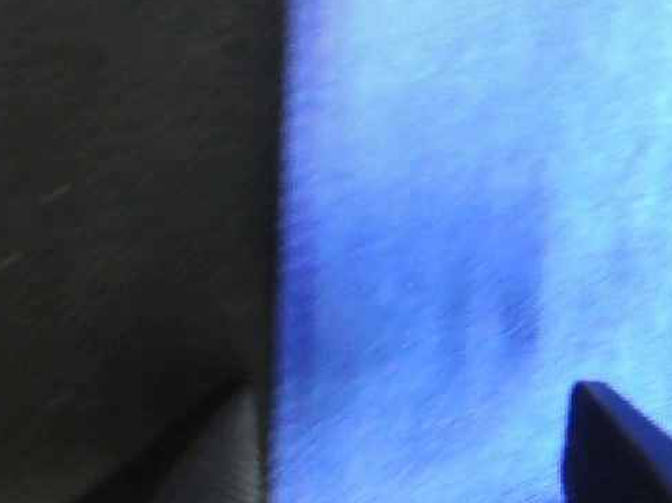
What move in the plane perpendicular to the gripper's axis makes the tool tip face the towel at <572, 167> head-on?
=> right by 3.3 cm / up by 4.0 cm
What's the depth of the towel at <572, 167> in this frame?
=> 13.5 cm
